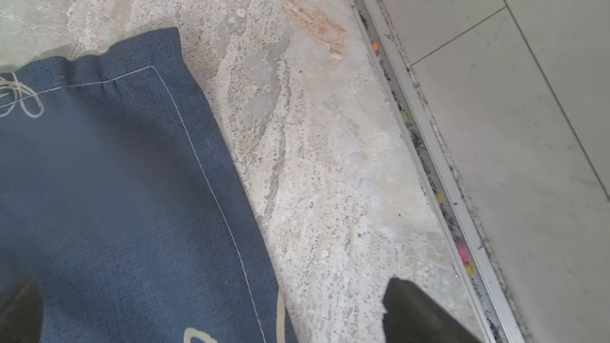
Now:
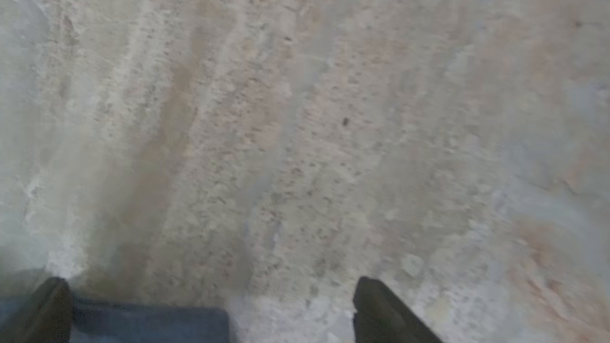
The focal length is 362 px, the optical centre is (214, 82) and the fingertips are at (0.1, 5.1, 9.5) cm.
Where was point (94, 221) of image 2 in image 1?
[98, 21]
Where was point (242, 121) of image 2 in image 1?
out of view
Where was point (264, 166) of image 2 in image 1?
out of view
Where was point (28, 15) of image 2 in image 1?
out of view
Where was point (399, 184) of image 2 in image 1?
out of view
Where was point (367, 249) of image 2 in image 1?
[220, 10]
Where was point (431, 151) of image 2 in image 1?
out of view
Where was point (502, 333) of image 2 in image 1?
[286, 34]
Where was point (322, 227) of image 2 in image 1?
[199, 4]
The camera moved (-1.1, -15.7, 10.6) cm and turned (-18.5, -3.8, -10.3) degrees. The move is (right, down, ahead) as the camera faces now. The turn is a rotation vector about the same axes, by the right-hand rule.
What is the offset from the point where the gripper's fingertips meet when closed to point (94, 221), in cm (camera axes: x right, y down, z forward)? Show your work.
Match in image 1: (98, 21)
Lens distortion: small
With the camera's turn undone = (98, 21) rotated by (18.5, 3.8, 10.3) degrees = (137, -129)
Parallax in y = -129 - 221 = -350 px
Pixels from centre = -129 - 82 = -211 px
Depth = (focal length · move down - pixels from centre · move ahead) / parallax = (362 · (-15.7) - (-211) · 10.6) / (-350) = (-5683.4 - (-2236.6)) / (-350) = -3446.8 / (-350) = 9.8 cm
Right of the camera ≈ -3.2 cm
Down from the camera ≈ 3.5 cm
From the fingertips = (right, down, depth) - fingertips = (-3.2, 3.5, 9.8) - (0.1, 5.1, 9.5) = (-3.3, -1.6, 0.3) cm
Is that point where the fingertips would close? maybe
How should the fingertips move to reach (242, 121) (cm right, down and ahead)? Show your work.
Match in image 1: out of view, so can't triangulate
Depth by eye ≈ 10.1 cm
Right of the camera = (x - centre x) · depth / focal length = (242 - 214) · 10.1 / 362 = 0.8 cm
Down from the camera = (y - centre y) · depth / focal length = (121 - 82) · 10.1 / 362 = 1.1 cm
From the fingertips = (right, down, depth) - fingertips = (0.8, 1.1, 10.1) - (0.1, 5.1, 9.5) = (0.7, -4.0, 0.6) cm
Is that point where the fingertips would close? no
